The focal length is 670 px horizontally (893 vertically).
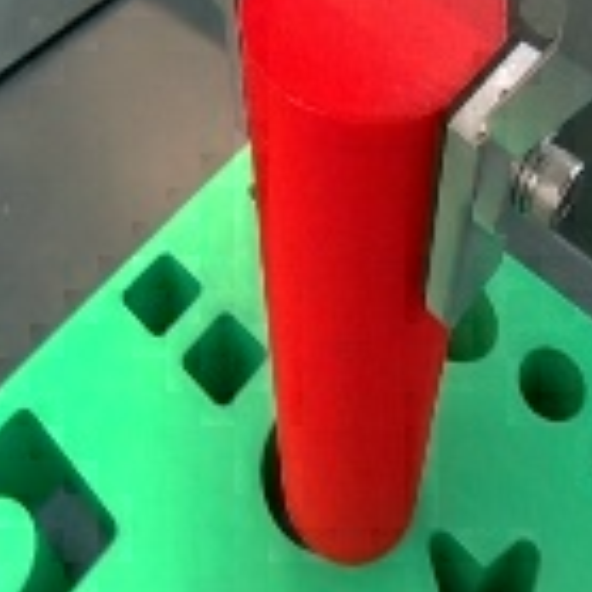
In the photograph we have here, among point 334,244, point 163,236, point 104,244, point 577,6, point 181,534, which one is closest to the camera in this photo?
point 577,6

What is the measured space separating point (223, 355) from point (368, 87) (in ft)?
0.63

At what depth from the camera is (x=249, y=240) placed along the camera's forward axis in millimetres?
302

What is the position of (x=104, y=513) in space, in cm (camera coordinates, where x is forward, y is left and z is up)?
(24.9, 7.1, -6.1)

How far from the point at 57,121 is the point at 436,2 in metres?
0.35

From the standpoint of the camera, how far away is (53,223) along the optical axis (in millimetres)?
381

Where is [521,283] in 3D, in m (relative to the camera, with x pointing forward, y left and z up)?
(0.284, -0.098, 0.004)

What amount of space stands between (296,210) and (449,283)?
3.2cm

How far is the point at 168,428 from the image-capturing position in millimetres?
258

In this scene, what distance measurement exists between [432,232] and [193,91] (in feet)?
1.06

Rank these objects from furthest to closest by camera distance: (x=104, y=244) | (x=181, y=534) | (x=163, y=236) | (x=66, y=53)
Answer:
(x=66, y=53)
(x=104, y=244)
(x=163, y=236)
(x=181, y=534)

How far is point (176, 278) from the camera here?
0.30 meters

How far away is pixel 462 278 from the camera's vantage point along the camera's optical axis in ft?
0.42

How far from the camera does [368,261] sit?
13.2 centimetres

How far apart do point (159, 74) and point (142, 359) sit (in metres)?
0.21

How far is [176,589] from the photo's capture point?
0.745ft

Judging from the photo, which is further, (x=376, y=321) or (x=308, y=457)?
(x=308, y=457)

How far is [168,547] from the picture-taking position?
0.770 feet

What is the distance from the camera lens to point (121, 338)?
27.9 cm

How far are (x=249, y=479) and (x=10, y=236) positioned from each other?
8.20 inches

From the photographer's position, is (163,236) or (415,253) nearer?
(415,253)

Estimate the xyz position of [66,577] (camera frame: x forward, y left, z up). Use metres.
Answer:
(0.266, 0.092, -0.085)

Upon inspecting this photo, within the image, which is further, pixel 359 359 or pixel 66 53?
pixel 66 53
